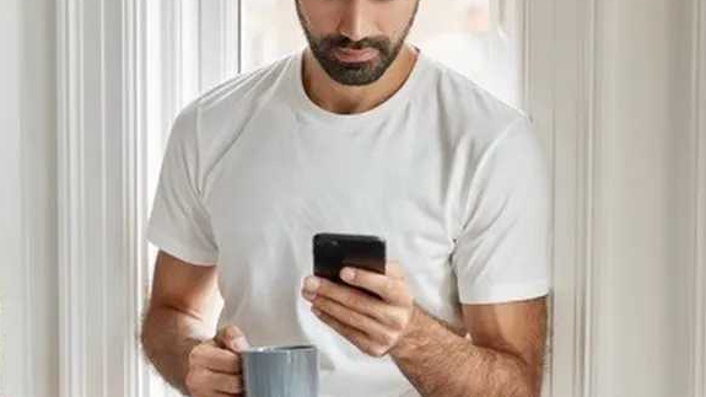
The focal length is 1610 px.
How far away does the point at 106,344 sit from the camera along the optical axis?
2497 millimetres

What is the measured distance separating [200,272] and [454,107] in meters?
0.48

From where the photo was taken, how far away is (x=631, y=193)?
2.13 meters

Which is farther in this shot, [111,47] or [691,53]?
[111,47]

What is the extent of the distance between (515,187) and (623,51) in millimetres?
229

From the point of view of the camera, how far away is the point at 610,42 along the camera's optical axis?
82.6 inches

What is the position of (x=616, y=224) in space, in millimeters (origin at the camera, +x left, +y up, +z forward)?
(-349, -34, 2132)

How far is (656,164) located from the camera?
83.0 inches

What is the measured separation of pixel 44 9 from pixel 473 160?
0.78m

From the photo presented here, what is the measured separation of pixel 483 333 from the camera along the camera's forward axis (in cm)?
217

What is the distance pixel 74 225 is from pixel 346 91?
542 millimetres

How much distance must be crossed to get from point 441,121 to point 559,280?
27 centimetres

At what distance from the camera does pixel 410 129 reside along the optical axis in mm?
2188

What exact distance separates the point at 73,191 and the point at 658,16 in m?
0.95

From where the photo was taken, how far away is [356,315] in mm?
1935

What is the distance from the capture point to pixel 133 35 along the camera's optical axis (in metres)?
2.43

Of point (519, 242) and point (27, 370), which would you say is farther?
point (27, 370)

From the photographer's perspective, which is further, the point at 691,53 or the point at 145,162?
the point at 145,162

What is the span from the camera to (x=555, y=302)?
2.21 metres

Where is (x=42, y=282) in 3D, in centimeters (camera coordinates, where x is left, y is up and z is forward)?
(50, -13, 256)

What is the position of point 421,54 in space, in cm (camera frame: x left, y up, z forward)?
(-10, 20, 224)
